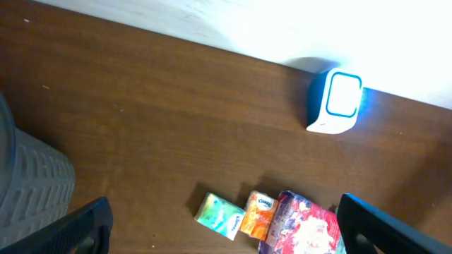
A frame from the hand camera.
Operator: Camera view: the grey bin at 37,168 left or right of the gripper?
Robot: To line up with the grey bin at 37,168, the gripper must shift left.
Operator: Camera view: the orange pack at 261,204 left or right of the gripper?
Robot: To line up with the orange pack at 261,204, the gripper must shift right.
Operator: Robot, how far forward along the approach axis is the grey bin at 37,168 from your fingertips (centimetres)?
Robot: Depth-wise, along the approach, the grey bin at 37,168 lies in front of the fingers by 10.7 cm.
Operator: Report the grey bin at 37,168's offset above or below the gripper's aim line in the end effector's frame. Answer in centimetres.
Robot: The TCP, moving up or down in the gripper frame to center on the grey bin at 37,168, needs to go 6.0 cm down.
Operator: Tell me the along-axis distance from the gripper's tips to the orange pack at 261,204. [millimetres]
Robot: Measured along the approach axis, the fingertips are short of the orange pack at 261,204 by 246 mm.
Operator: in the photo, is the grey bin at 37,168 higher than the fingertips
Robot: Yes.
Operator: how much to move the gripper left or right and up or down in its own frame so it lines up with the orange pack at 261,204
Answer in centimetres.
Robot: The sideways and vertical offset from the gripper's axis to the orange pack at 261,204 is 6.4 cm right and 24.2 cm down.
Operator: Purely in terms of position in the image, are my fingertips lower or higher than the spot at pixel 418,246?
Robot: In the image, the fingertips appear higher than the spot at pixel 418,246.
